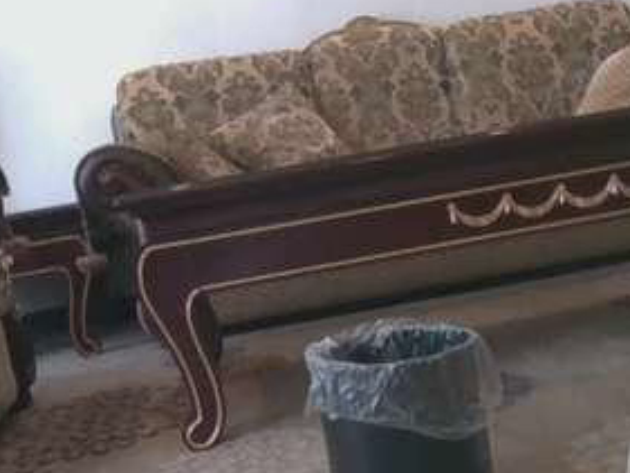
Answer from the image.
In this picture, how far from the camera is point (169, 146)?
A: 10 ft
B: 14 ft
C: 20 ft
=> A
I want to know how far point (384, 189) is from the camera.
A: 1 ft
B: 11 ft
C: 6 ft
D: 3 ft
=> C
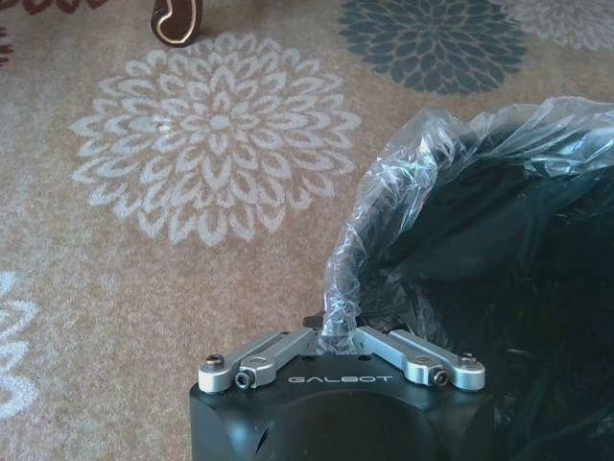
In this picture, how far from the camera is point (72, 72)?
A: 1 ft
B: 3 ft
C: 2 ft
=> C
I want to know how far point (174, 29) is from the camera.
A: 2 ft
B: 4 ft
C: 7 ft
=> A
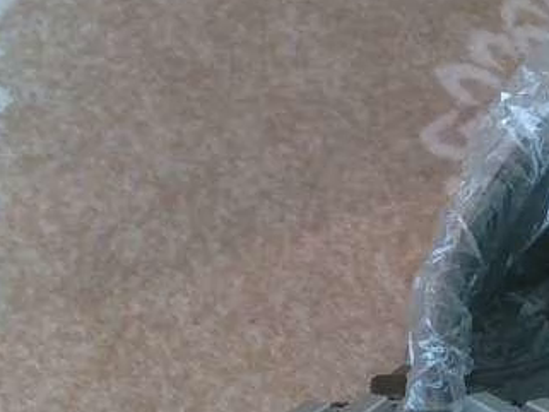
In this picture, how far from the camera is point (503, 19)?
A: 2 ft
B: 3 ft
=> A
